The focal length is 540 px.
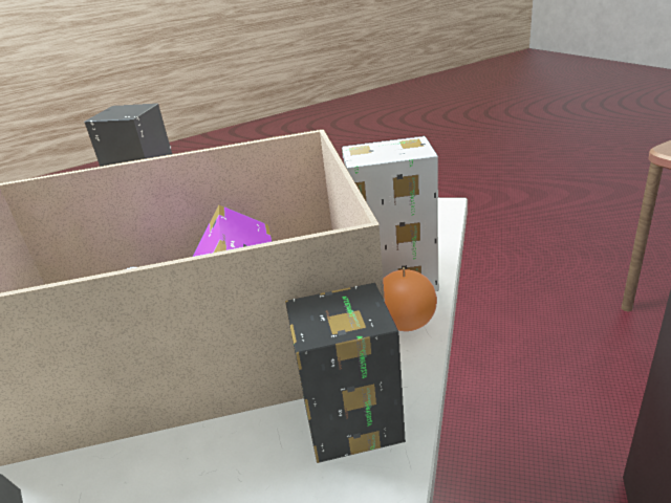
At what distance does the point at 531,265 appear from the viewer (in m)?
1.73

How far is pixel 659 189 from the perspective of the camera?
2078 mm

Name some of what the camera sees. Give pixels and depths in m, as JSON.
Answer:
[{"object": "box", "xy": [401, 201], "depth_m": 0.576}]

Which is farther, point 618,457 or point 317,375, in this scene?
point 618,457

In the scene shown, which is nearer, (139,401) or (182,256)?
(139,401)

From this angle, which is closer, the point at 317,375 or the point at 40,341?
the point at 317,375

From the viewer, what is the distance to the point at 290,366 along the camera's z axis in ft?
1.62

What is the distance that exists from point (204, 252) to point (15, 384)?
0.721ft

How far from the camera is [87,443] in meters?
0.49

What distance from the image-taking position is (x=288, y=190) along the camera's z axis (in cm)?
68.5

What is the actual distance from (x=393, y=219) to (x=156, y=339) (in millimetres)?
273

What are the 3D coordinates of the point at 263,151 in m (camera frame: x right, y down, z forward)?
(-0.086, -0.120, 0.654)

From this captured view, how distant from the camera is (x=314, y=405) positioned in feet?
1.37

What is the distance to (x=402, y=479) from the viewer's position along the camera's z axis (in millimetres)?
430

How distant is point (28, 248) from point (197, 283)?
0.34 m

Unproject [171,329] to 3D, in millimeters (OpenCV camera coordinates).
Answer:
(-135, 64, 449)

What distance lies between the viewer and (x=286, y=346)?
481mm

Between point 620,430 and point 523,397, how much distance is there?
20.5 centimetres
